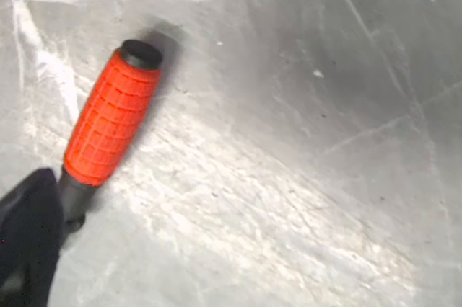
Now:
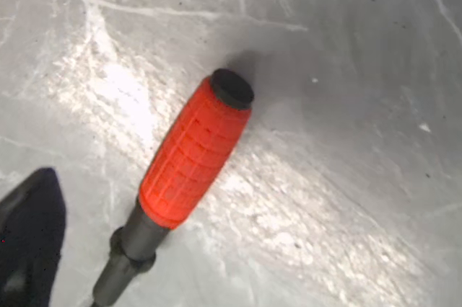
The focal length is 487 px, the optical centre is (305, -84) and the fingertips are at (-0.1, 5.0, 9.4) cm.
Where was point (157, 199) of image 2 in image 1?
[77, 159]
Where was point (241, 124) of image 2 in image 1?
[152, 84]
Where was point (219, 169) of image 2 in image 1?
[136, 129]
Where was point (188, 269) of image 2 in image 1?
[118, 229]
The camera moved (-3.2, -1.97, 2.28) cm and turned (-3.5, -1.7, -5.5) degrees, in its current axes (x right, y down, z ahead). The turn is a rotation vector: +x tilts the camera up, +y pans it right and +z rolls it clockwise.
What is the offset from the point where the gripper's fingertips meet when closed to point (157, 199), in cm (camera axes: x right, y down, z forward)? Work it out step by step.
In image 1: (77, 159)
Lens distortion: small
With the camera's turn undone = (77, 159) rotated by (3.5, 1.7, 5.5) degrees = (80, 99)
Shift in y = 99 - 199 = -100 px
Pixels from centre = 99 - (-84) = 183 px
Depth = (focal length × move down - pixels from centre × move ahead) / shift = (487 × (-1.97) - 183 × 2.28) / (-100) = (-959.39 - 417.24) / (-100) = -1376.63 / (-100) = 13.8 cm
Right of the camera ≈ -4.2 cm
Down from the camera ≈ 7.5 cm
Offset = (right, down, depth) - fingertips = (-4.2, 7.5, 13.8) - (-0.1, 5.0, 9.4) = (-4.1, 2.5, 4.4) cm
Between the fingers? no
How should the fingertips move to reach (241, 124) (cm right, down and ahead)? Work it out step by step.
In image 1: (152, 84)
Lens distortion: small
With the camera's turn undone = (152, 84) rotated by (3.5, 1.7, 5.5) degrees = (157, 36)
Shift in y = 36 - 124 = -88 px
Pixels from centre = 36 - (-84) = 120 px
Depth = (focal length × move down - pixels from centre × move ahead) / shift = (487 × (-1.97) - 120 × 2.28) / (-88) = (-959.39 - 273.6) / (-88) = -1232.99 / (-88) = 14.0 cm
Right of the camera ≈ -1.8 cm
Down from the camera ≈ 5.6 cm
Offset = (right, down, depth) - fingertips = (-1.8, 5.6, 14.0) - (-0.1, 5.0, 9.4) = (-1.7, 0.6, 4.6) cm
Between the fingers? no
